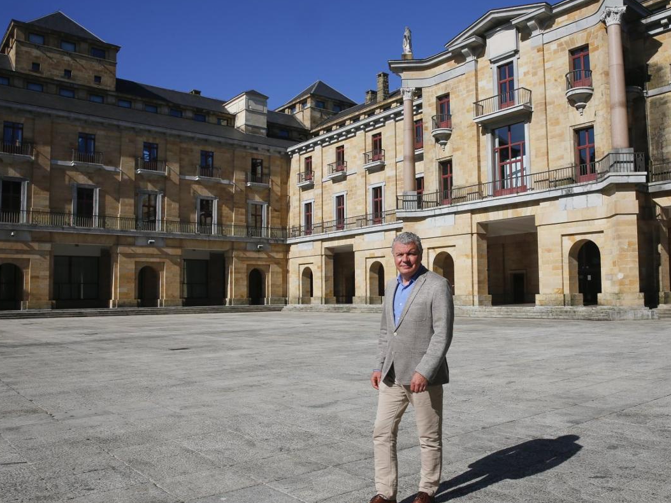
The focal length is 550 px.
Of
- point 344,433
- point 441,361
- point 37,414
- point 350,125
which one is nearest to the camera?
point 441,361

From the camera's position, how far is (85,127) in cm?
3675

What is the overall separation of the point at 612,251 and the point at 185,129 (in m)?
30.4

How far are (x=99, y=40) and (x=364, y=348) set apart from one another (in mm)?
41116

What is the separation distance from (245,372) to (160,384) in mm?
1467

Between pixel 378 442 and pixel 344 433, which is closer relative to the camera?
pixel 378 442

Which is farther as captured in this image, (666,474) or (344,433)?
(344,433)

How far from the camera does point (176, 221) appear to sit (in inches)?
1560

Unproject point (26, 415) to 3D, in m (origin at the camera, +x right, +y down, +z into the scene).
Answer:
(-3.27, 1.74, 5.98)

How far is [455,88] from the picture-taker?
29710 millimetres

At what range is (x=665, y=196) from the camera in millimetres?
22045

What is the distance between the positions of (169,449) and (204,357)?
636cm

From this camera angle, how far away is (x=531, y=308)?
2320cm

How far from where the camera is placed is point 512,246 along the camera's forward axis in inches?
1312

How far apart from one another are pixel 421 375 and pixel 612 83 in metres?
23.2

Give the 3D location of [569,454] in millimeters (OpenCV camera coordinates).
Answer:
(1848, 1603, 4258)

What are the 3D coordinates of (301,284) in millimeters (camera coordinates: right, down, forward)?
(-2634, 2583, 42639)

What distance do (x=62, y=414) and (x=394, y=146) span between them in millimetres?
31520

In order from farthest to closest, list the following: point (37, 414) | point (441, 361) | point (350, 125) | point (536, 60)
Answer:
point (350, 125)
point (536, 60)
point (37, 414)
point (441, 361)

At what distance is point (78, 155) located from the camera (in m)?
36.2

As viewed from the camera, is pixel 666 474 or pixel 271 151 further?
pixel 271 151

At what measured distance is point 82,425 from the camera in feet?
18.3

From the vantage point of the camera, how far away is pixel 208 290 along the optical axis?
43.7m
